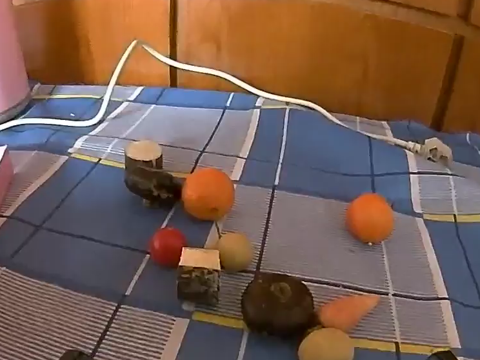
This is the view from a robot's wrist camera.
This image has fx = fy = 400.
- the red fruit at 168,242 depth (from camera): 10 inches
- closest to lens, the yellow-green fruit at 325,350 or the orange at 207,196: the yellow-green fruit
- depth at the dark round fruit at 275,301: 9 inches
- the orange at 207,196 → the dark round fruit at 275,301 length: 4 inches
